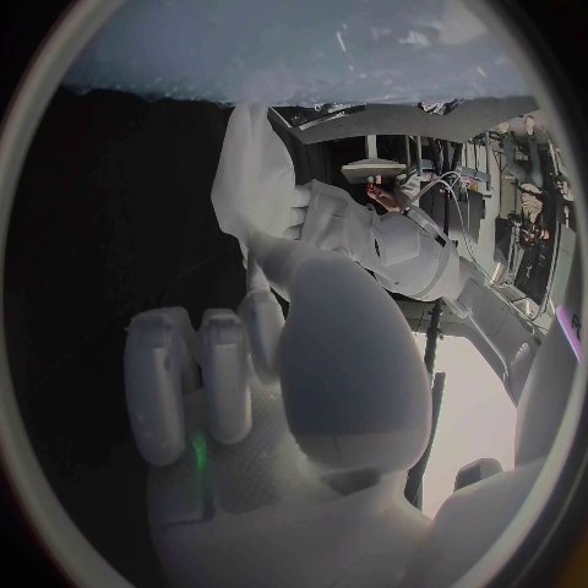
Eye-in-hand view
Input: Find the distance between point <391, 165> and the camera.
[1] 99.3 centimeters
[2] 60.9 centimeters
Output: [1]
